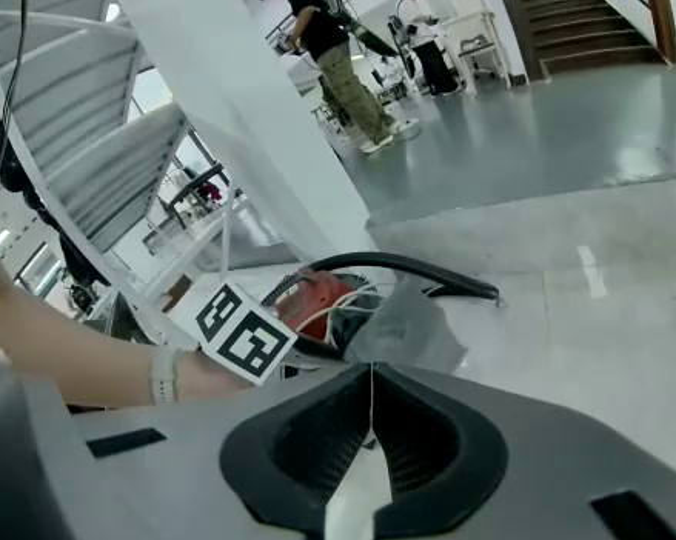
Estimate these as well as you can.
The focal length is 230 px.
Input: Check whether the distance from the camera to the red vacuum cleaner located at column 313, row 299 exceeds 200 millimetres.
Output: yes
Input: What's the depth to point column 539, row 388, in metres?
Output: about 0.412 metres
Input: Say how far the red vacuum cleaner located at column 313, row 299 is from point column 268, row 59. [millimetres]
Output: about 671 millimetres
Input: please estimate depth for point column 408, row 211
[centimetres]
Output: about 75.0 centimetres
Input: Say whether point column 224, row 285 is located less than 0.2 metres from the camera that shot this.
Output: no
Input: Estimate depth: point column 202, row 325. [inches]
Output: about 9.1 inches
